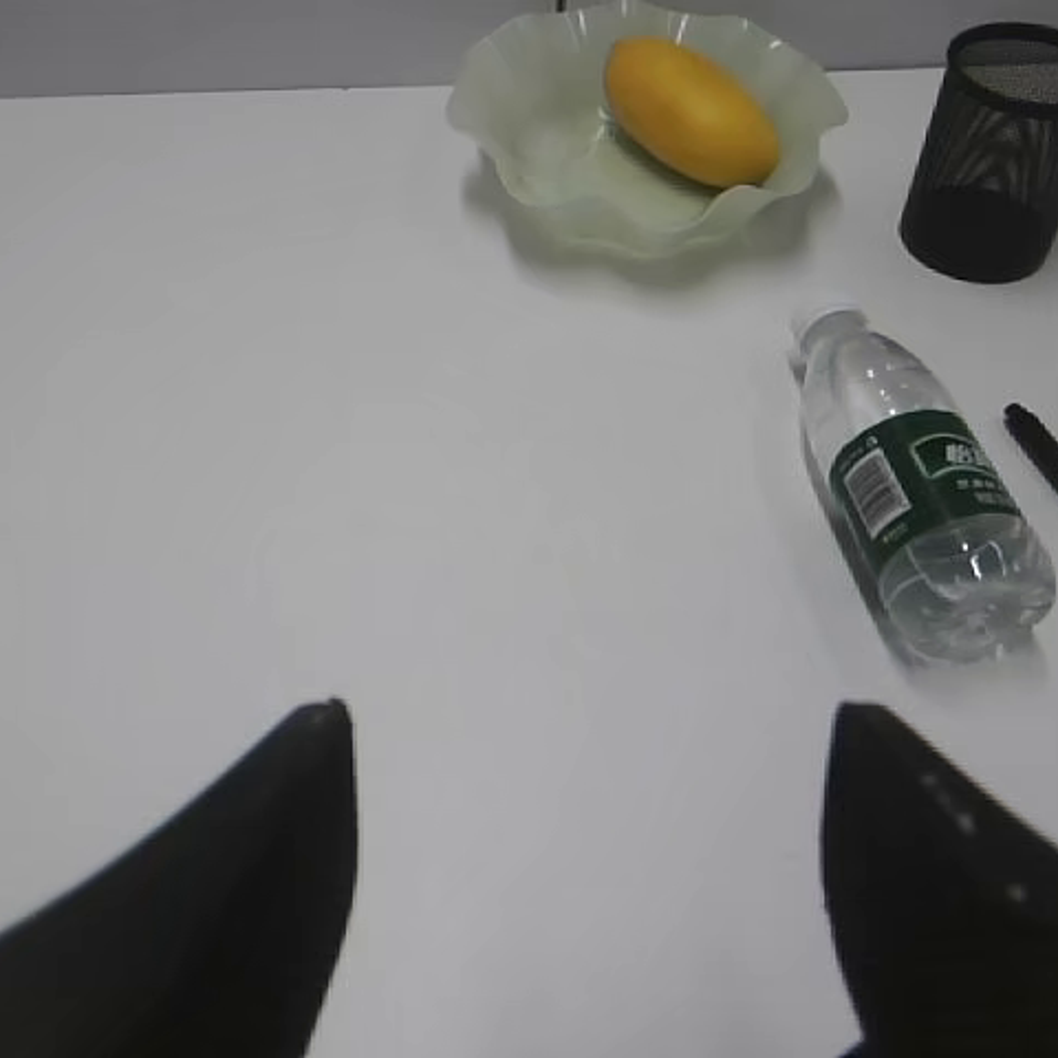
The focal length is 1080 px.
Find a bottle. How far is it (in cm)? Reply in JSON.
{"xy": [962, 567], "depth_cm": 38.5}
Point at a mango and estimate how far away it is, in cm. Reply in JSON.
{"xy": [673, 98], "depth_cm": 58.6}
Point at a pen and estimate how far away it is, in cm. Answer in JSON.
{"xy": [1050, 457], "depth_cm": 47.6}
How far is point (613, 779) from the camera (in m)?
0.378
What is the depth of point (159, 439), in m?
0.477
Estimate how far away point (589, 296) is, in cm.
55.3
